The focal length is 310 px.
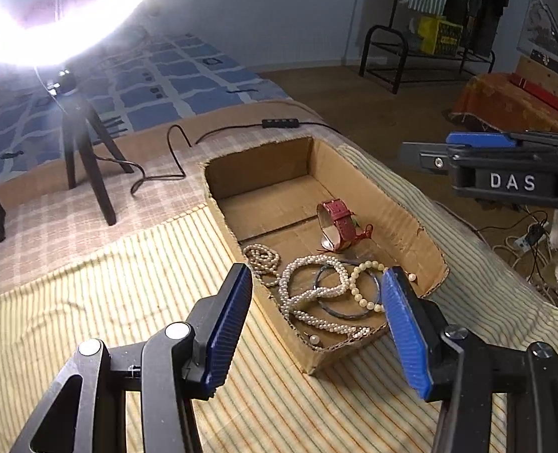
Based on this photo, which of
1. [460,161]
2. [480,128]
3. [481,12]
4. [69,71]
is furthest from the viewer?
[481,12]

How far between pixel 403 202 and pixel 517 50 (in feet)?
10.10

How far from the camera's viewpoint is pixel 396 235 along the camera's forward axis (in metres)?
0.33

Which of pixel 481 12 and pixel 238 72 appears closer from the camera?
pixel 238 72

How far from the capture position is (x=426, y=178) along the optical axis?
104.5 centimetres

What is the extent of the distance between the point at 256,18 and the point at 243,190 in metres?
1.54

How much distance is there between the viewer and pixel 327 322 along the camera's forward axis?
27.6 cm

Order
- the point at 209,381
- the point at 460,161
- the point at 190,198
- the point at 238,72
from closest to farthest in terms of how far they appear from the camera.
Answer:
the point at 209,381 → the point at 460,161 → the point at 190,198 → the point at 238,72

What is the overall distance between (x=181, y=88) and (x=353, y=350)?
28.78 inches

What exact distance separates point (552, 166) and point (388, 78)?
2033 millimetres

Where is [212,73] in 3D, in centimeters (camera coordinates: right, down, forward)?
(-20.9, -44.7, 82.3)

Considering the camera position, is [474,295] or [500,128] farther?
[500,128]

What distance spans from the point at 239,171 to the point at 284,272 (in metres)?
0.15

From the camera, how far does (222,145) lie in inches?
19.57

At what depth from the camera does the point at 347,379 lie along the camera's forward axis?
249mm

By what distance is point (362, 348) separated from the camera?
270mm

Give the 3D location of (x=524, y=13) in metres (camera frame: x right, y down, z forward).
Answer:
(2.294, -1.985, 1.683)

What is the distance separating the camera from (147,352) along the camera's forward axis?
77 millimetres

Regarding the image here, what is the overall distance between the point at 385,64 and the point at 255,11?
3.801 feet

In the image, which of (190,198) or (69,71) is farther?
(190,198)

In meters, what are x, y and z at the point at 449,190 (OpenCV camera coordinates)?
(0.615, -0.120, 0.991)

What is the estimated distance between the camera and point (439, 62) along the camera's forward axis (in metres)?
2.14

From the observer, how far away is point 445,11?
1582 millimetres
